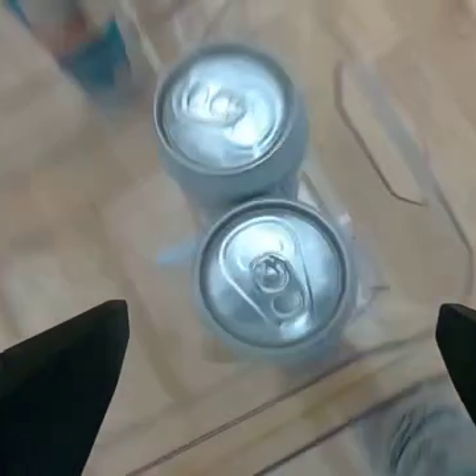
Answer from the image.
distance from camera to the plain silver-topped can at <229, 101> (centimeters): 16.2
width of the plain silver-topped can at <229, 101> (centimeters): 5.7
